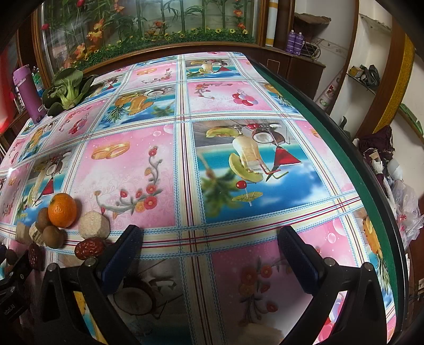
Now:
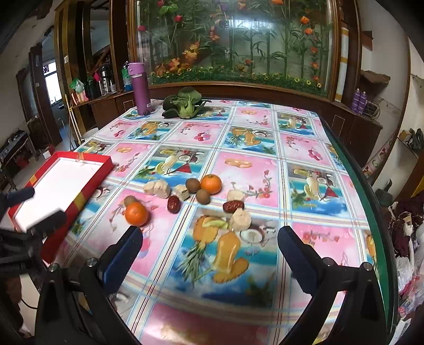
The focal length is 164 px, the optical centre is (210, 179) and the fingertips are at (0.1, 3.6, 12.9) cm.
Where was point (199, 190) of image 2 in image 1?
[44, 229]
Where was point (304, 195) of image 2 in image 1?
[231, 178]
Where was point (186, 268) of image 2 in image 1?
out of view
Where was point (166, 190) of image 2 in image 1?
[24, 236]
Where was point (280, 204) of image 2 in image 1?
[179, 215]
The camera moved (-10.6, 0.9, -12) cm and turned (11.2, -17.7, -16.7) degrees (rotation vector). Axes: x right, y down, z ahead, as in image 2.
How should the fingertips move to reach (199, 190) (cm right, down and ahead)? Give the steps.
In image 1: (44, 229)
Lens distortion: too large to triangulate
Estimated depth ≈ 23.3 cm
Right of the camera ≈ -1.5 cm
Down from the camera ≈ 1.7 cm
From the fingertips = (right, down, depth) - fingertips = (-1.5, 1.7, 23.3) - (0.1, 3.6, 12.9) = (-1.6, -1.9, 10.4) cm
Would closing now pinch that exact spot? no
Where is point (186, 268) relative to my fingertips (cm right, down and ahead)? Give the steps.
In image 1: out of view, so can't triangulate
Estimated depth ≈ 16.6 cm
Right of the camera ≈ -2.6 cm
Down from the camera ≈ 10.2 cm
From the fingertips = (right, down, depth) - fingertips = (-2.6, 10.2, 16.6) - (0.1, 3.6, 12.9) = (-2.7, 6.6, 3.7) cm
Would closing now pinch that exact spot? no
